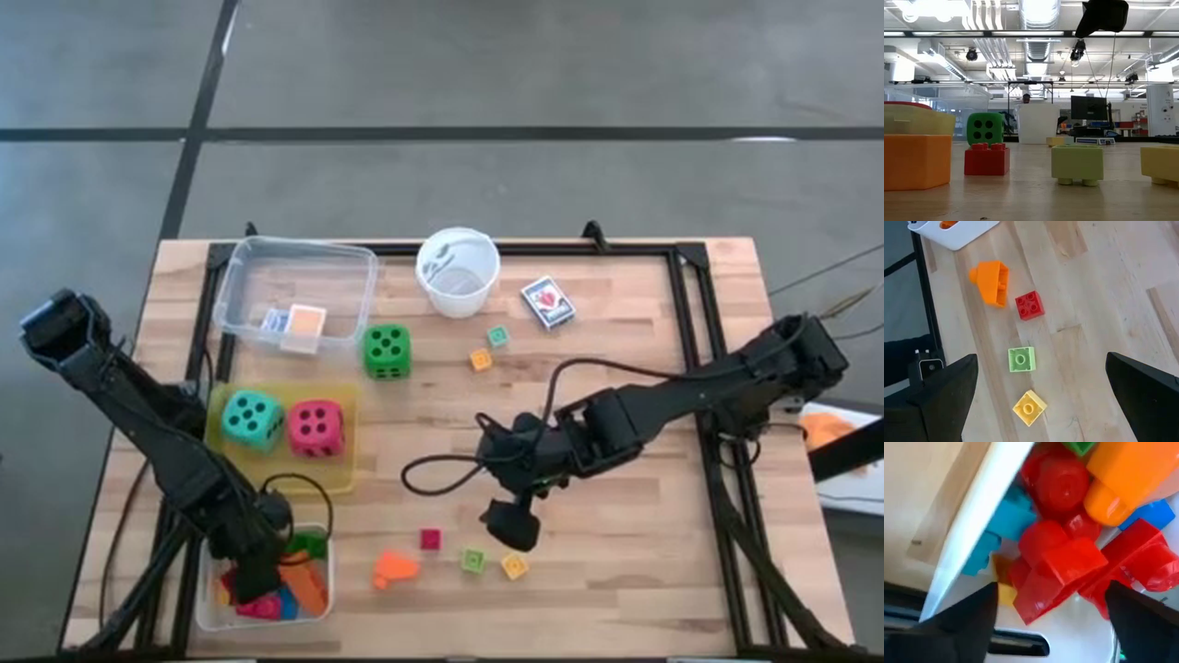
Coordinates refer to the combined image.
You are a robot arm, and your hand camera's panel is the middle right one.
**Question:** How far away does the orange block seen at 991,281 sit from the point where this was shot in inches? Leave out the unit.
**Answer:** 11

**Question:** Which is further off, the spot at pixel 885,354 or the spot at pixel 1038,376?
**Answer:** spot at pixel 885,354

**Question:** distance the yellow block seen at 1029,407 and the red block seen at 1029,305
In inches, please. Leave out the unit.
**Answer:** 5

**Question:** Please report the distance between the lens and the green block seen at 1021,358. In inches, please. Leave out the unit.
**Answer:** 11

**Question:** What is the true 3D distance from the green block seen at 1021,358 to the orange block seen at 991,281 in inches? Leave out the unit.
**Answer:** 5

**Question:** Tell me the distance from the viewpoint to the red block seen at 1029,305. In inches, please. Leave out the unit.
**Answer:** 11

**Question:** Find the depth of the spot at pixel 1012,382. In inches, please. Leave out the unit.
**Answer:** 12

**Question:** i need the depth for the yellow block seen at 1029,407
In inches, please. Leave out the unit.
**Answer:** 10

